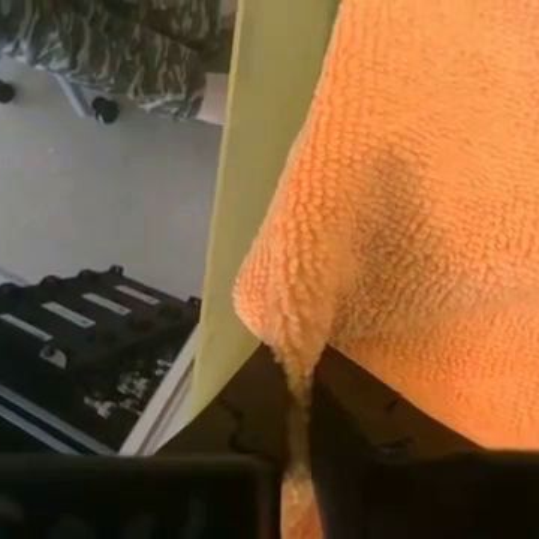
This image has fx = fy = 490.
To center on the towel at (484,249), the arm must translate right.
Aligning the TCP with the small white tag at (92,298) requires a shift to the left.
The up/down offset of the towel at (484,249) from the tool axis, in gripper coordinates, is 2.2 centimetres up.
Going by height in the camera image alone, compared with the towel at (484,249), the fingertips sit lower.
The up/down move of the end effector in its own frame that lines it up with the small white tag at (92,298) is 10.4 centimetres down.
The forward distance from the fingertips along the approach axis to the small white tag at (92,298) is 27.0 centimetres.
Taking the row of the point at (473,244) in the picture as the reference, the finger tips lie below it.
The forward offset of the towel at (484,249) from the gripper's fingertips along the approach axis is 1.0 centimetres.
